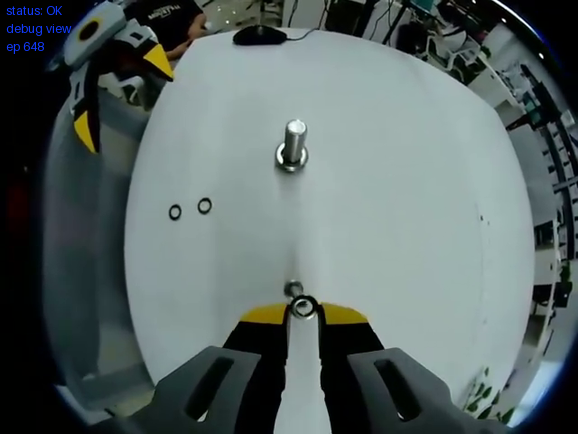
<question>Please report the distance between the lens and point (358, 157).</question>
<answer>22.5 cm</answer>
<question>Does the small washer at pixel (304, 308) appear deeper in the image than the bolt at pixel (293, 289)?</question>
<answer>no</answer>
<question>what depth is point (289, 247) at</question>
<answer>19.8 cm</answer>
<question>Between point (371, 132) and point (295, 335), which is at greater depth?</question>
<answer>point (371, 132)</answer>
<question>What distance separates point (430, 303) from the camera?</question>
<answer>20.2 cm</answer>
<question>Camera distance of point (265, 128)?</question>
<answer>22.1 cm</answer>
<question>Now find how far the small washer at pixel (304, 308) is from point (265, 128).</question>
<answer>20.7 cm</answer>
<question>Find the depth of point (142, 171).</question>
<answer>19.6 cm</answer>
